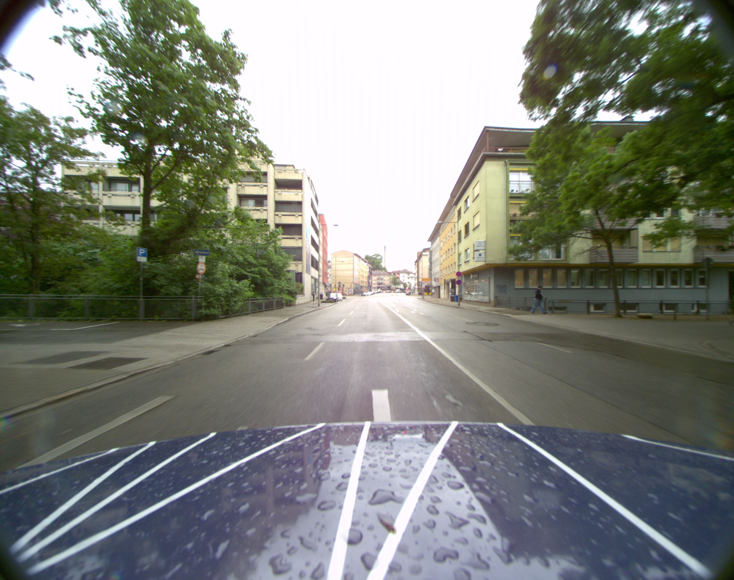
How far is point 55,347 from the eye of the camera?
778cm

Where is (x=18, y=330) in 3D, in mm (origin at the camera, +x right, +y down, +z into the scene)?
(-13726, 1493, 10120)

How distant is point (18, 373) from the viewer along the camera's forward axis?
5411mm

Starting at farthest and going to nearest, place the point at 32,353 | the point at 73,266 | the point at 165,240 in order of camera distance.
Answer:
1. the point at 73,266
2. the point at 165,240
3. the point at 32,353

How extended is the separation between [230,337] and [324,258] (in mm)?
48985

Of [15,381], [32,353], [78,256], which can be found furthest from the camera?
[78,256]

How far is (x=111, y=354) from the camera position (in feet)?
23.1

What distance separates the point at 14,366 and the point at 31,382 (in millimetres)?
1932

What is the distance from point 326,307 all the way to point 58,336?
19.1 meters

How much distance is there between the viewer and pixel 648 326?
39.1ft

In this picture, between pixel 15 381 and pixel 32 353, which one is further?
pixel 32 353

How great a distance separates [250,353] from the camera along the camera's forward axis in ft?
24.7

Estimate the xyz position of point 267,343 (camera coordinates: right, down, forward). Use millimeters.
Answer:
(-3546, 1770, 9054)

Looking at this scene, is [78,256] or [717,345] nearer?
[717,345]

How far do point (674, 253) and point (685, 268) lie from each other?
2631 millimetres

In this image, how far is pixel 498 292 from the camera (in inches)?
909

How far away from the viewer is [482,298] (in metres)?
26.4

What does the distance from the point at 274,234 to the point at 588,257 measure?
25.9 metres

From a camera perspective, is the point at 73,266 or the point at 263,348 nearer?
the point at 263,348

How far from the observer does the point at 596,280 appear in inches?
923

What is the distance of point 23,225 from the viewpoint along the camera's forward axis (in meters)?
15.8

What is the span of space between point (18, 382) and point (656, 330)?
768 inches

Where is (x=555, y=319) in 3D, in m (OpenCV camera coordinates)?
(10.22, 1.45, 14.08)
